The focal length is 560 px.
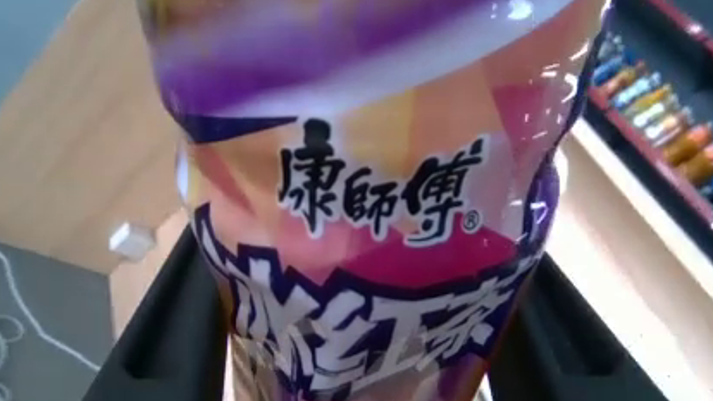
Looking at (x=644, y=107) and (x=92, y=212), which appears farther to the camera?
(x=92, y=212)

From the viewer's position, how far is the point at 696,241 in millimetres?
685

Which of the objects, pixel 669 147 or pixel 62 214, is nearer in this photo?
pixel 669 147

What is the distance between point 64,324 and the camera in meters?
1.282

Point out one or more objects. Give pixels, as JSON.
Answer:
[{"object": "bottle", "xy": [365, 215]}]

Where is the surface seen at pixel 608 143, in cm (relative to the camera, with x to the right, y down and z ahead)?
(33.4, -7.4, 79.1)

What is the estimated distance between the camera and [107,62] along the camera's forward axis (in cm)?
107.5

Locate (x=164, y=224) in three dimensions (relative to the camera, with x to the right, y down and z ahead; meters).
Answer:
(-0.483, 0.062, 1.382)

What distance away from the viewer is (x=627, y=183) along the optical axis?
763 millimetres

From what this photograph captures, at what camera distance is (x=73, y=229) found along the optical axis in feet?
4.369

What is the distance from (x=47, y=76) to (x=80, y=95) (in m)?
0.070

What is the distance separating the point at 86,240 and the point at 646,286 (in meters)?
1.212

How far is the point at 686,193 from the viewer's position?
2.311 ft

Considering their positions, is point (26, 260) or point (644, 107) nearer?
point (644, 107)

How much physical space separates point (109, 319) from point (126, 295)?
75 mm

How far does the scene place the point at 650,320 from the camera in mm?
730

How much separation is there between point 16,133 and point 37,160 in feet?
0.258

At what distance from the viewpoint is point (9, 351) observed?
1.149 metres
